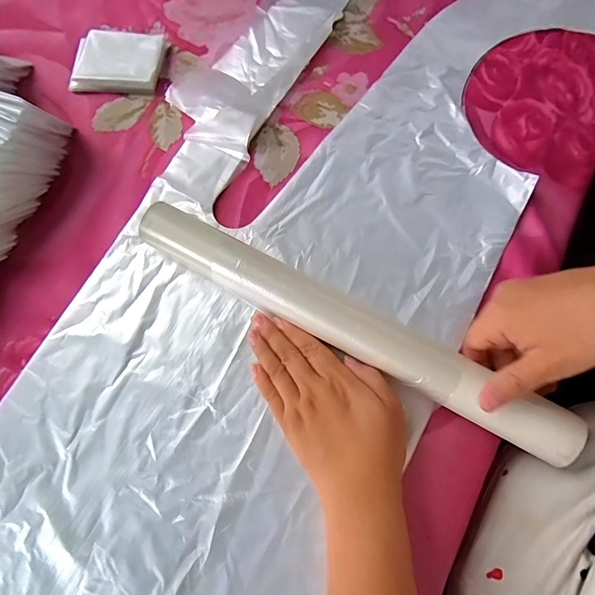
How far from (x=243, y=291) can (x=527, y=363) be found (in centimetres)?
20.4

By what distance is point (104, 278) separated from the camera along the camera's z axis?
347 millimetres

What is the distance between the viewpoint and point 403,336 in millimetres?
298

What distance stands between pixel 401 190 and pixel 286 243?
114 millimetres

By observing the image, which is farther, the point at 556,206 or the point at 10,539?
the point at 556,206

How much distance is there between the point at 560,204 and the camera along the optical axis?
350mm

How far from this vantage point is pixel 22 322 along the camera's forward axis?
344mm

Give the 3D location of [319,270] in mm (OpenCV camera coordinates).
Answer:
(19, -23, 341)

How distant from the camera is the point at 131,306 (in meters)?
0.342

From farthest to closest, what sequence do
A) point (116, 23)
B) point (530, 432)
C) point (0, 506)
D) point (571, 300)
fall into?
point (116, 23)
point (0, 506)
point (530, 432)
point (571, 300)

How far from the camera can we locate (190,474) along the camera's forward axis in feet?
0.995

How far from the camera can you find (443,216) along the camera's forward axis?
13.81 inches

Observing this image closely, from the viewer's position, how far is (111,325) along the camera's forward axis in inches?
13.30

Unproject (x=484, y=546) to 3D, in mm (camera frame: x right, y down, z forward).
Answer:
(140, 186, 297)

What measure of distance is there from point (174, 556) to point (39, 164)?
0.348 metres

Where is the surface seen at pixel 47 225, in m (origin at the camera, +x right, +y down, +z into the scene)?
(-0.232, -0.067, 0.370)

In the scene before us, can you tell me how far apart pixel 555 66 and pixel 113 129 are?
0.433m

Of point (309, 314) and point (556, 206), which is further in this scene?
point (556, 206)

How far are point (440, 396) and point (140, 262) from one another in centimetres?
27.0

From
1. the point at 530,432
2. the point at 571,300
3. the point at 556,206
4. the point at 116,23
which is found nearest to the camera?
the point at 571,300

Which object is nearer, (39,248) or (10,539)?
(10,539)

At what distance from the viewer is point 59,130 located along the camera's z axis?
377 millimetres

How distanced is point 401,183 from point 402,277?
8.9cm
